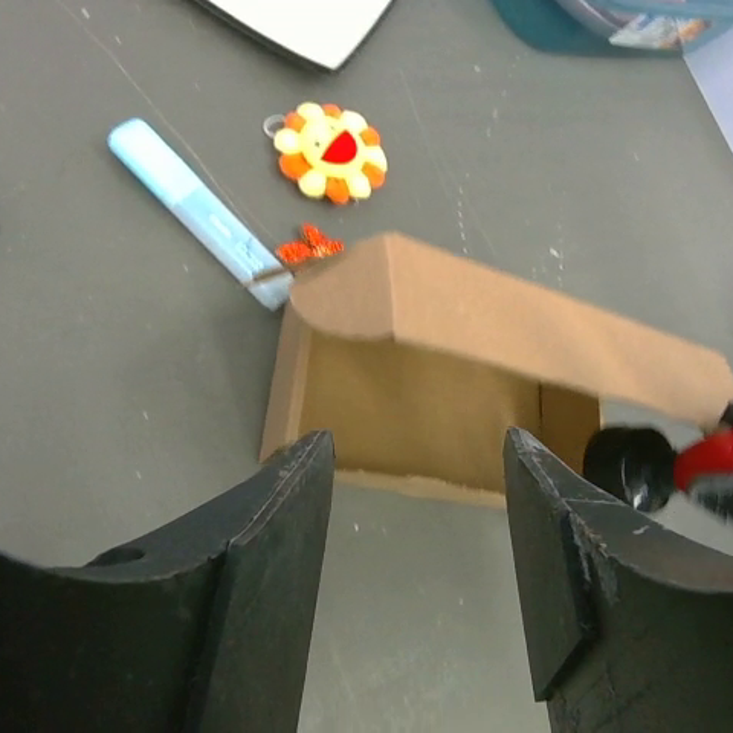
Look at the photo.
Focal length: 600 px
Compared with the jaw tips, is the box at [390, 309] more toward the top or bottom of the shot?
Top.

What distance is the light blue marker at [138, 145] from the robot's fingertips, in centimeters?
Around 24.3 centimeters.

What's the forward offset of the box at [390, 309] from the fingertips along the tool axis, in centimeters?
Around 4.5 centimeters.

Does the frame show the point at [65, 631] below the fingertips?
Yes.

